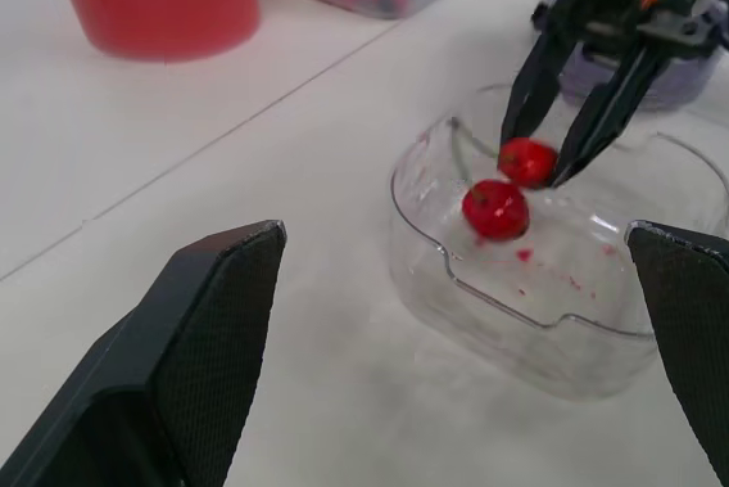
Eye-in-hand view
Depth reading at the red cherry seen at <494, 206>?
The red cherry seen at <494, 206> sits about 221 mm away.
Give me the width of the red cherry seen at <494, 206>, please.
About 29 mm, judging by the image.
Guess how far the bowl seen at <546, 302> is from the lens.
Roughly 286 mm.
